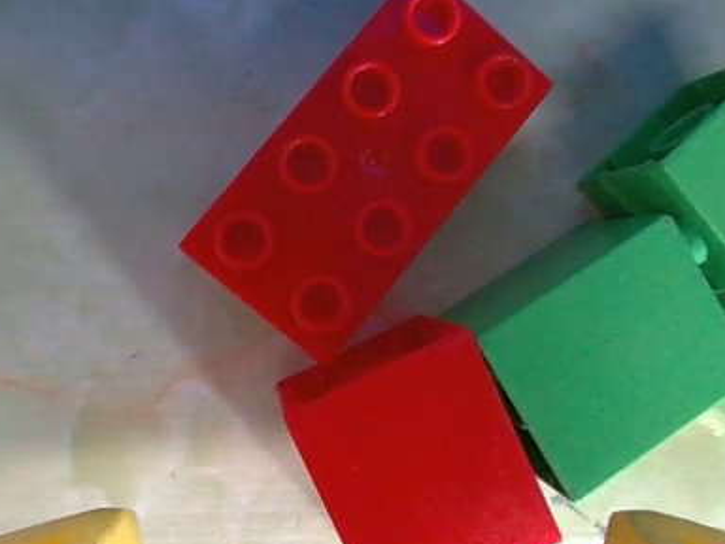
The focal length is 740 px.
Q1. With a dark bar growing down from the image's top, would the small red plastic brick @ (397,129) stay uncovered longer than the green brick @ (612,346)?
A1. no

Q2. Would denying that the small red plastic brick @ (397,129) is to the left of the green brick @ (612,346) be a mistake?
A2. yes

Q3. If the green brick @ (612,346) tows the small red plastic brick @ (397,129) behind it, which way is the pair heading in the image, right or left?
A3. right

